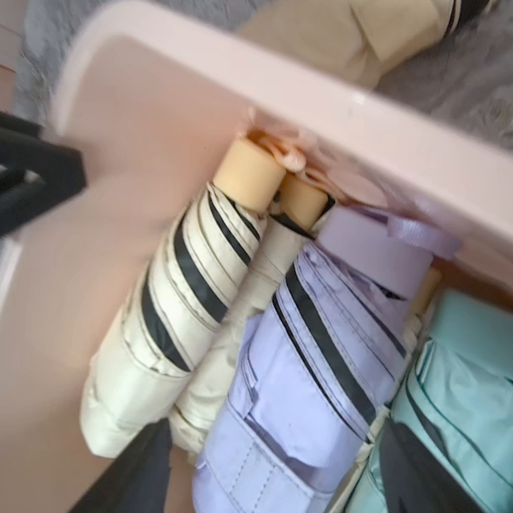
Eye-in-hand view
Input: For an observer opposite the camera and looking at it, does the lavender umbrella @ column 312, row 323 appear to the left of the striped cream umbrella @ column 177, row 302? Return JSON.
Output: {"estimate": "yes"}
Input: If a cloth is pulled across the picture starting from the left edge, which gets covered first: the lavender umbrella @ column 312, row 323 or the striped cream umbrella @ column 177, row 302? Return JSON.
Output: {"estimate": "the striped cream umbrella"}
